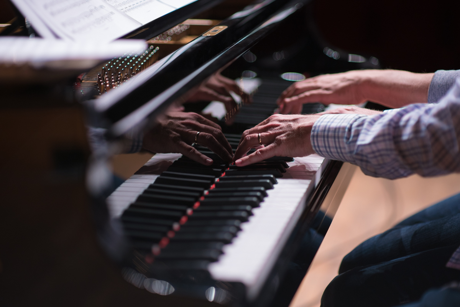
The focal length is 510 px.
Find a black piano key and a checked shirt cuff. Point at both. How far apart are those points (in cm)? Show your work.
Black piano key: at (189, 254), depth ≈ 70.5 cm
Checked shirt cuff: at (335, 136), depth ≈ 87.4 cm
Offset across the image ≈ 28.8 cm
Depth offset = 87.4 − 70.5 = 16.9 cm
Total distance = √(offset across the image² + depth offset²) = √(28.8² + 16.9²) = 33.4 cm
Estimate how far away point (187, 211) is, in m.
0.787
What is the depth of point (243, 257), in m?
0.707
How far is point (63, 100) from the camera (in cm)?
67.1
